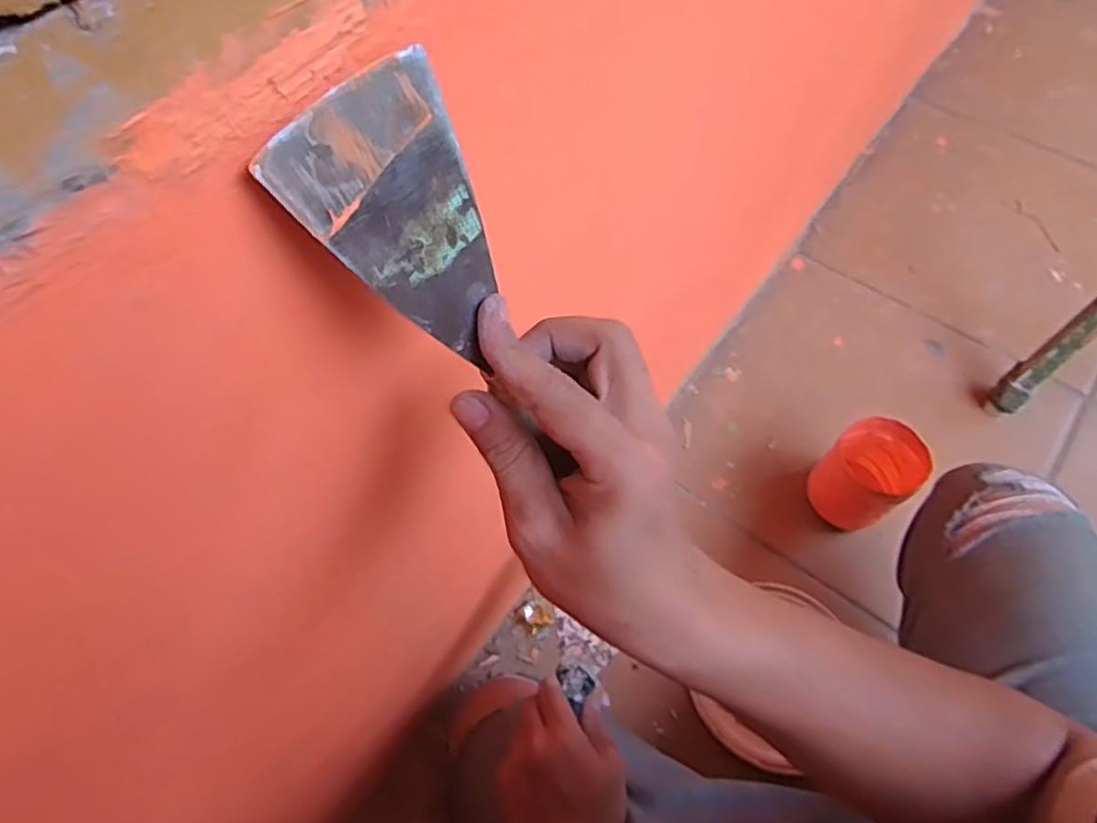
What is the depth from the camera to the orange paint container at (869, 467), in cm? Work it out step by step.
Opposite edges: (814, 511), (917, 434)
Physical size across the view: about 14.2 cm
Size in the image = sqrt((917 - 814)^2 + (511 - 434)^2) = 129 px
Focal length: about 700 px
Depth = focal length * physical size / size in the image = 700 * 14.2 / 129 = 77.1 cm
